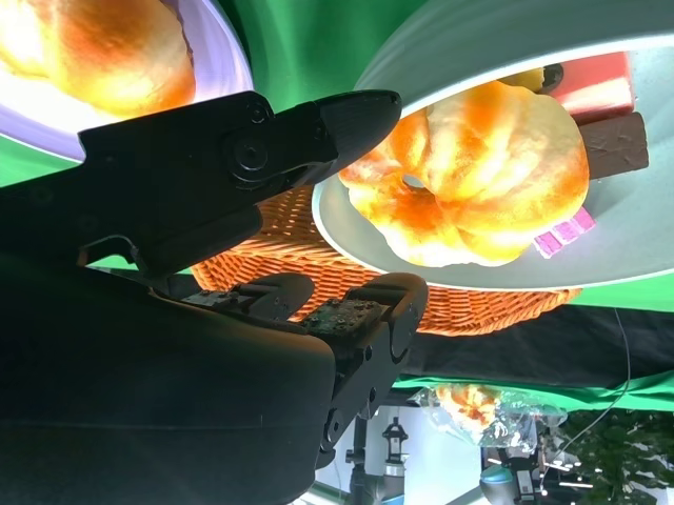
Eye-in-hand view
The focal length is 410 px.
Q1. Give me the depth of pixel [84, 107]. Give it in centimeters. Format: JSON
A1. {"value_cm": 25.6}

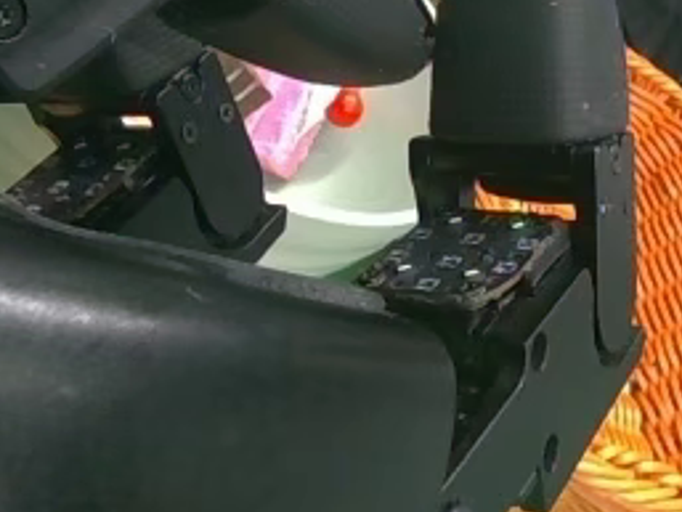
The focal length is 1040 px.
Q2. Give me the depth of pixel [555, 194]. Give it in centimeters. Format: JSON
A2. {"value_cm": 10.8}

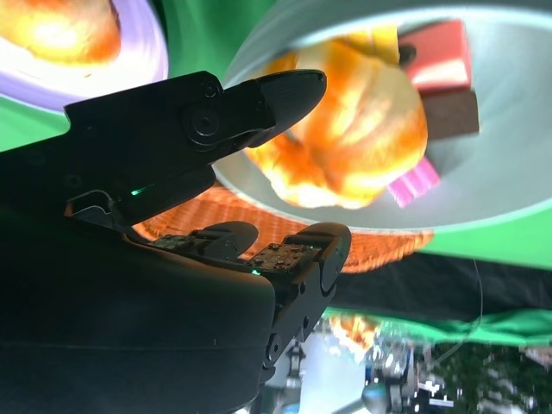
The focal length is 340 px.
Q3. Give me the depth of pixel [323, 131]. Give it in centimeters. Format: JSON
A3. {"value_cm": 16.2}

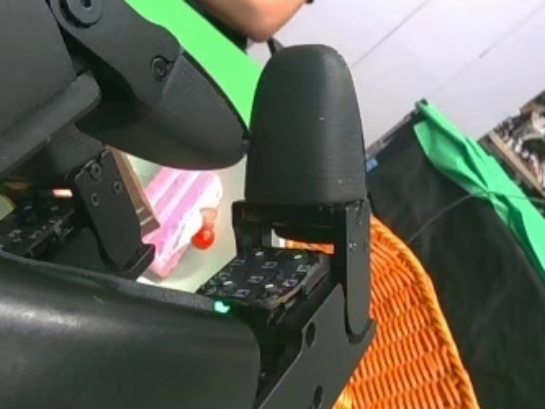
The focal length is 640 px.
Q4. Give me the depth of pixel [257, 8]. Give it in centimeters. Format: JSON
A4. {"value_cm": 103.4}

